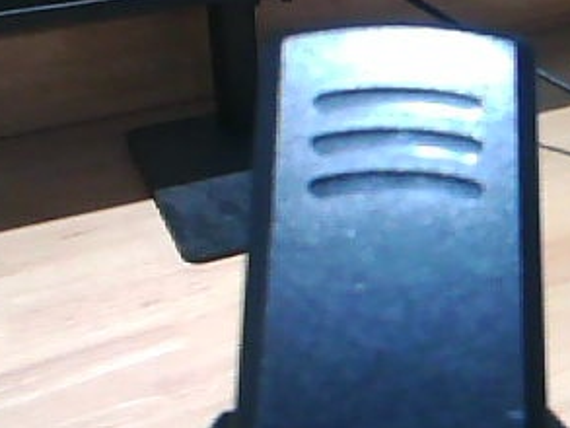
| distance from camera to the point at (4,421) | 21.0 in |
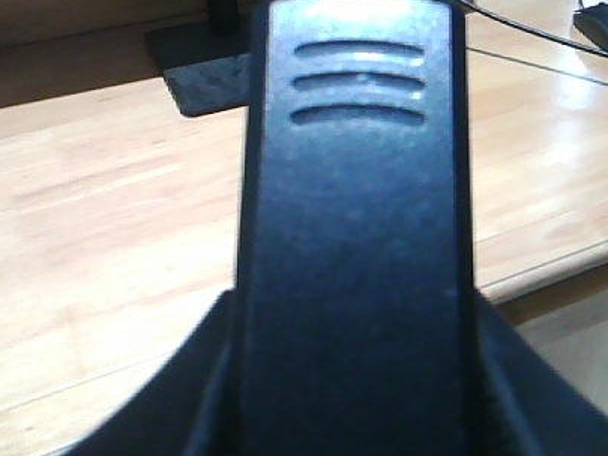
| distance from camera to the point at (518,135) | 26.5 in |
